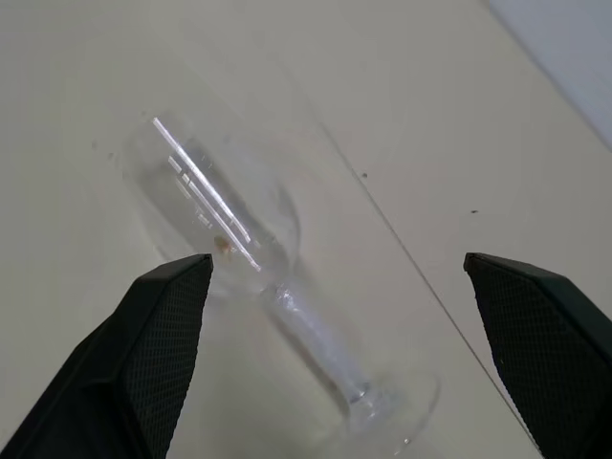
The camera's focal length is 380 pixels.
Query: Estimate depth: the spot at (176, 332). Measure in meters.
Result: 0.075
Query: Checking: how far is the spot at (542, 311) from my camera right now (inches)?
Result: 2.8
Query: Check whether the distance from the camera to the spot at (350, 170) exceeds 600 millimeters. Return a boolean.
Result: false
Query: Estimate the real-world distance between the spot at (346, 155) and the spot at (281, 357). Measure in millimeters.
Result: 164
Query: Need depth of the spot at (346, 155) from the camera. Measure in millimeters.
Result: 295
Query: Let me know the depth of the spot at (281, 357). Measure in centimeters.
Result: 20.3
